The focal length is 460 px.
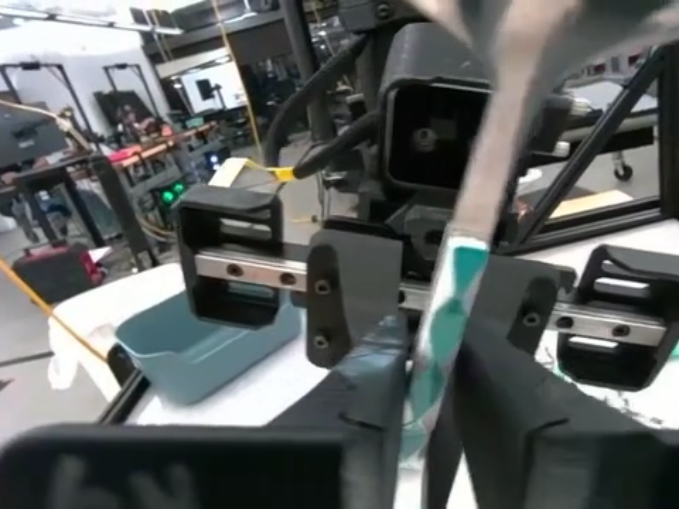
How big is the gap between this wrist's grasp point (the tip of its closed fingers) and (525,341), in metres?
0.058

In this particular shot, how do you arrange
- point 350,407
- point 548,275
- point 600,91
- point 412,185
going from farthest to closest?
point 600,91 → point 412,185 → point 548,275 → point 350,407

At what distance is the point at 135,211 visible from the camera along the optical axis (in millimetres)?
3645

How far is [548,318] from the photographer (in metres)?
0.145

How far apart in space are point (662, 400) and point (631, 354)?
0.788 feet

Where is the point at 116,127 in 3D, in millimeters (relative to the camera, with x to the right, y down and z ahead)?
(-2164, -1239, 4717)

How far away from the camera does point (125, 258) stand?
12.885 feet

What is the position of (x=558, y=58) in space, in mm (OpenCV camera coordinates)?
(35, -31, 70)

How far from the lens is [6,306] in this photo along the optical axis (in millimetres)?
4049

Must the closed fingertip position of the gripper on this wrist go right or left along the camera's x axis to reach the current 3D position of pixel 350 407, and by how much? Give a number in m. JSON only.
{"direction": "left", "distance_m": 0.020}

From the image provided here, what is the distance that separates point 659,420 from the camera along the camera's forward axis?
31.9cm

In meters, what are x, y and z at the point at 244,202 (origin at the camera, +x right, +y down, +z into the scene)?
(-0.034, -0.019, 0.171)

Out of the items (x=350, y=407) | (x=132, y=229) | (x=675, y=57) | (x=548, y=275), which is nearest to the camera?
(x=350, y=407)

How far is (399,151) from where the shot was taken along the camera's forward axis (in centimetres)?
16.3

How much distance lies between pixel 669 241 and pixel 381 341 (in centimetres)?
61.1

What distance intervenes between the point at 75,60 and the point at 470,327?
5.445 m

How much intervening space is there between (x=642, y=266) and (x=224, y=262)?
0.484 feet

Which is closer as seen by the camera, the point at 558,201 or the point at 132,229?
the point at 558,201

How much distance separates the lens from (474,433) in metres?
0.083

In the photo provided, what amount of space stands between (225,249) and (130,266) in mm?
3976

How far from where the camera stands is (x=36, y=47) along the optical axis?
449.9cm

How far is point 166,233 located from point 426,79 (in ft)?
14.580

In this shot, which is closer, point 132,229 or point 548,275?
point 548,275

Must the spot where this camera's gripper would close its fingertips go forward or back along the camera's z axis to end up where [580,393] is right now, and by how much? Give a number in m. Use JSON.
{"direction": "back", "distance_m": 0.044}

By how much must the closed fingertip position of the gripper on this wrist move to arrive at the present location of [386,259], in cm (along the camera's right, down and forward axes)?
(-0.6, -1.9, 4.2)

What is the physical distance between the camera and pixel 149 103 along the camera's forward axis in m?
4.829

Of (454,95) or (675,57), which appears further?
(675,57)
